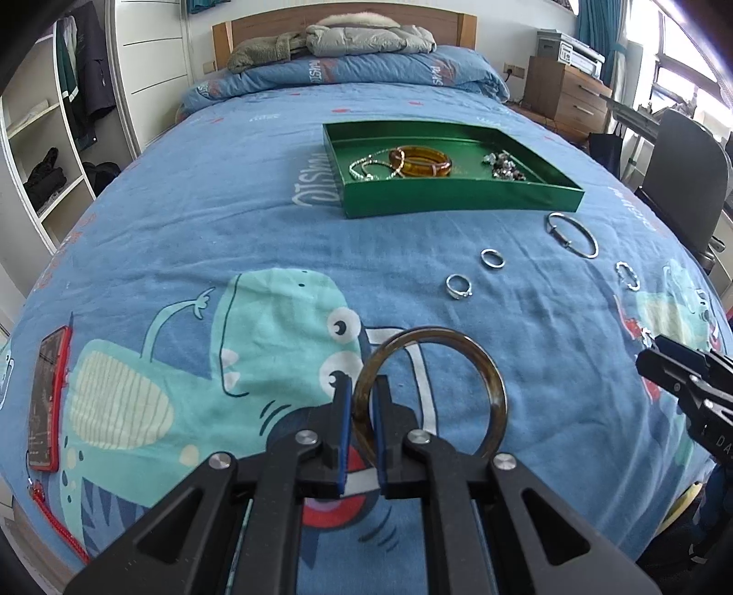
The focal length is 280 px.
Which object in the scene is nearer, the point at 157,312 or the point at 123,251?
the point at 157,312

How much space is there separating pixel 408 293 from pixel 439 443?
128 mm

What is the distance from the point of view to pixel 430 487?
59mm

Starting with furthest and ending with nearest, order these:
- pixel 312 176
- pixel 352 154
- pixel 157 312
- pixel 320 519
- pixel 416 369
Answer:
pixel 352 154
pixel 312 176
pixel 157 312
pixel 416 369
pixel 320 519

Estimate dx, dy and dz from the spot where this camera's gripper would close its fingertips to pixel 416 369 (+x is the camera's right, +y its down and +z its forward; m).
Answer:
(0.032, 0.001, 0.031)

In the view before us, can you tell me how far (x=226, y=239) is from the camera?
0.229 meters

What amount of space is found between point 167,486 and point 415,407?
0.522 feet

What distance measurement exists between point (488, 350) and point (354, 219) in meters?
0.154

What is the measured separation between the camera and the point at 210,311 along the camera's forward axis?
0.599 feet

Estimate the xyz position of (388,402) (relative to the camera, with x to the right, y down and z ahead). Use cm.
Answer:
(0.9, 3.4, 9.9)

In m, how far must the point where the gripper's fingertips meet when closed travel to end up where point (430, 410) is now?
0.048

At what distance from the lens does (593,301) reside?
0.183 metres

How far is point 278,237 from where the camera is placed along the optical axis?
0.225 meters

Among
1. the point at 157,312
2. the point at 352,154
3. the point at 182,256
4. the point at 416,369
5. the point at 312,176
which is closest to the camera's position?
the point at 416,369

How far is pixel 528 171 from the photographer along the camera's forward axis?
0.330 metres

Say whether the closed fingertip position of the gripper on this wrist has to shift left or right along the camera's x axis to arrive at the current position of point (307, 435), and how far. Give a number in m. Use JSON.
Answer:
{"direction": "left", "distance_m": 0.017}

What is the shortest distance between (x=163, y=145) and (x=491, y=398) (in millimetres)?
886

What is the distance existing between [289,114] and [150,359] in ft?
1.992

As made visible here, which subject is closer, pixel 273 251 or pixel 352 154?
pixel 273 251

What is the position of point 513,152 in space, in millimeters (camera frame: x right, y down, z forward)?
(243, -252, 356)

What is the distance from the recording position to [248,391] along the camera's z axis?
154 mm

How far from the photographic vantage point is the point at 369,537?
105mm

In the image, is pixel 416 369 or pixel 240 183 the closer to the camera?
pixel 416 369

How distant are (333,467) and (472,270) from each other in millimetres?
177

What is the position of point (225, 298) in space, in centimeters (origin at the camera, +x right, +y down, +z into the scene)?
(-10.1, -0.8, 18.9)

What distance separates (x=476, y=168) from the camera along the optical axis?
0.316 meters

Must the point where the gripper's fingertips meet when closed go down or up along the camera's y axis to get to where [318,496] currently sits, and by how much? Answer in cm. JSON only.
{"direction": "down", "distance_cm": 1.9}
